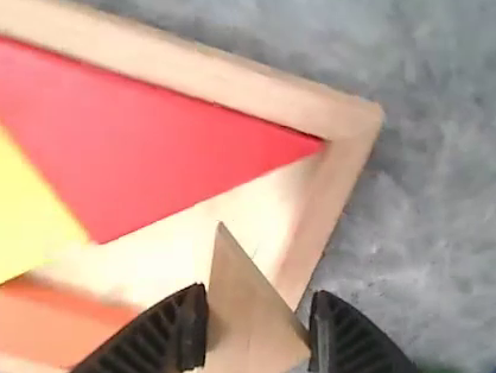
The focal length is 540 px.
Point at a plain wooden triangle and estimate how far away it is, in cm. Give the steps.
Location: (241, 335)
Endpoints: (209, 322), (308, 344)
Span in pixels = √((308 - 209)² + (344 - 322)²) = 101 px
True span ≈ 2.4 cm
Depth = focal length · true span / span in pixels = 540 · 2.4 / 101 = 12.8 cm
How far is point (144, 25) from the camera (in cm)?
12.7
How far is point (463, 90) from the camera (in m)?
0.133
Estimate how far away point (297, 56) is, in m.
0.131
